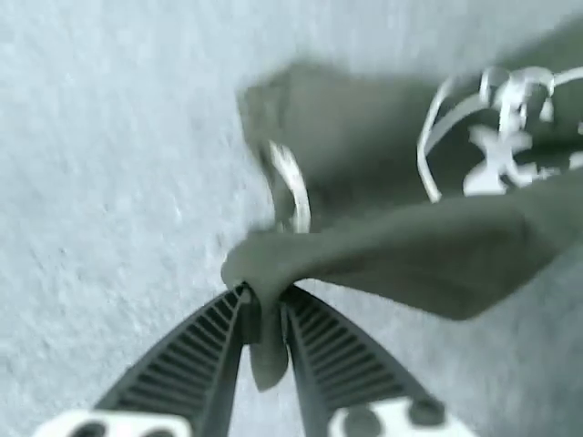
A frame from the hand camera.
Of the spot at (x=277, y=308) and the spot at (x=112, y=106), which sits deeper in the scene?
The spot at (x=112, y=106).
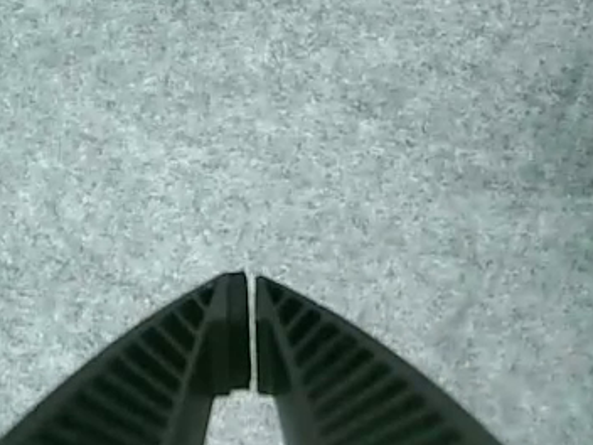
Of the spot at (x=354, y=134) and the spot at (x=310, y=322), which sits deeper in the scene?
The spot at (x=354, y=134).
